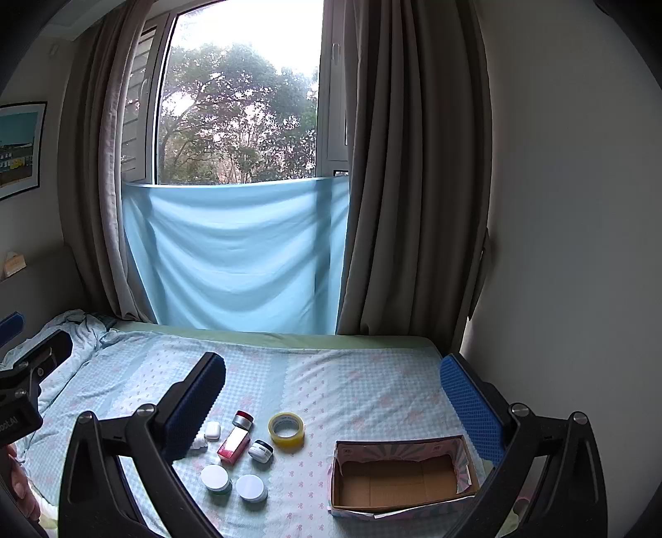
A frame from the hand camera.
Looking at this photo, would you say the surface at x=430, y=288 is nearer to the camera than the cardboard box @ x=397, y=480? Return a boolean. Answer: false
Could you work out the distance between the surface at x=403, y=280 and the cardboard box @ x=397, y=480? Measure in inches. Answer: 28.4 inches
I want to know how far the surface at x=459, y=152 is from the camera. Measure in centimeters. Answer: 76.3 centimeters
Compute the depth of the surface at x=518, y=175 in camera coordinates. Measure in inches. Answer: 24.1 inches
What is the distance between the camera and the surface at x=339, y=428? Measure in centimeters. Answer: 62.8 centimeters
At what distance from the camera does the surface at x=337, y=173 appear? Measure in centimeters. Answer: 103.2 centimeters
